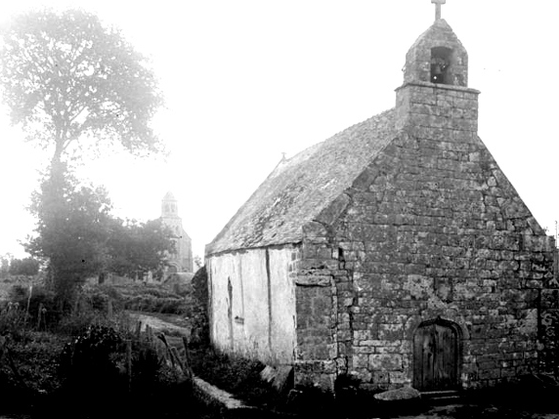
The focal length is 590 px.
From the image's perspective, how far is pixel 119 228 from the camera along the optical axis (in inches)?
2439

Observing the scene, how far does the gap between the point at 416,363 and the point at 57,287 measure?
62.4 ft

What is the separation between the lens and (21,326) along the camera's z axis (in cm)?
2207

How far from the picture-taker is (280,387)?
14410 mm

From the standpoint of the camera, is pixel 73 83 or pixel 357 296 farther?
pixel 73 83

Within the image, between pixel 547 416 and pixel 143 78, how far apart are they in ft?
96.3

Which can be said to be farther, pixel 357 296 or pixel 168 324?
pixel 168 324

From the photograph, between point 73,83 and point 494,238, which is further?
point 73,83

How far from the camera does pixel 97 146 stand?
36350 mm

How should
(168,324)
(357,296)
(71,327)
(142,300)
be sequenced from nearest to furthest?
(357,296)
(71,327)
(168,324)
(142,300)

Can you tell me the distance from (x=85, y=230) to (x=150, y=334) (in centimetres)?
1606

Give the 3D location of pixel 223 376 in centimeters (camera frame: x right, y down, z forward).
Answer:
(-173, 517, 1816)

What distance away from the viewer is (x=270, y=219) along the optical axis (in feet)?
64.9

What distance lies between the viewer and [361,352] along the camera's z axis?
1445cm

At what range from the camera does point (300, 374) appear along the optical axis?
1397 cm

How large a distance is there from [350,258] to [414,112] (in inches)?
174

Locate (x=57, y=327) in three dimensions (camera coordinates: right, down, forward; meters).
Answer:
(-8.75, 4.68, 23.65)

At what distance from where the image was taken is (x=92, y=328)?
1338cm

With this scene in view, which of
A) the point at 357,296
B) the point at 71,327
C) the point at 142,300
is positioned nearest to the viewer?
the point at 357,296

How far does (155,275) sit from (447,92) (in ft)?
197

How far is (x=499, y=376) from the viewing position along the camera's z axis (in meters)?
15.4

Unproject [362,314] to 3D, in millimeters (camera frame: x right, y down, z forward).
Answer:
(2077, 2631, 14592)

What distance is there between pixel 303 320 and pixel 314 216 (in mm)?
2595
